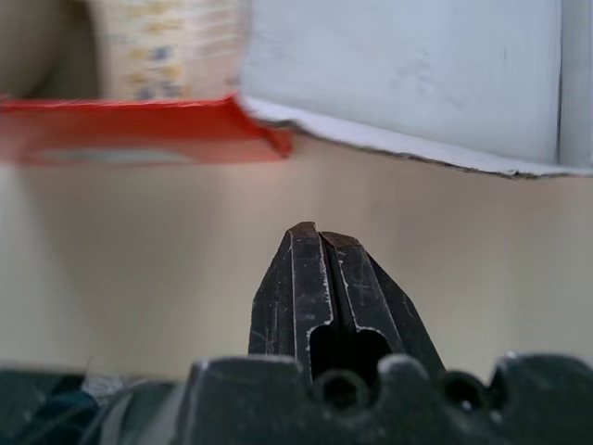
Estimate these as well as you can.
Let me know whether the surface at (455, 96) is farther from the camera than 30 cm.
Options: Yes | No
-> No
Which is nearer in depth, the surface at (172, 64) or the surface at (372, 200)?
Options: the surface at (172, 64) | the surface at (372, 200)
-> the surface at (172, 64)
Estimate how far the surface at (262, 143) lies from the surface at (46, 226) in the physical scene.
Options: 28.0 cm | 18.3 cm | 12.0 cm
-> 12.0 cm
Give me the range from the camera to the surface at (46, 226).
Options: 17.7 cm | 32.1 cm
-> 17.7 cm
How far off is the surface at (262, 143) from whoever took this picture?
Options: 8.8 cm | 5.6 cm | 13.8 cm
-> 13.8 cm
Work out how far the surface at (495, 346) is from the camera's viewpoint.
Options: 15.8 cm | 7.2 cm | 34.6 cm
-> 15.8 cm
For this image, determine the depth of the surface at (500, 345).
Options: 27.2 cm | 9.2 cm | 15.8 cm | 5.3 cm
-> 15.8 cm
